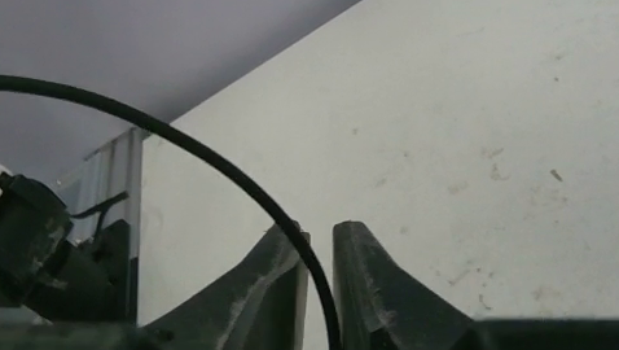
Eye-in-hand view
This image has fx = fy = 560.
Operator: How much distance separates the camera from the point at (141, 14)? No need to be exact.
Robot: 67 centimeters or so.
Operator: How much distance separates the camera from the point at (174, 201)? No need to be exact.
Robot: 59 centimeters or so.
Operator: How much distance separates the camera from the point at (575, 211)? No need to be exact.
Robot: 34 centimeters or so.
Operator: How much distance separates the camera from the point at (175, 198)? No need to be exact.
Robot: 60 centimeters or so.
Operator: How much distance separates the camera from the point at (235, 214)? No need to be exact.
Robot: 53 centimeters or so.
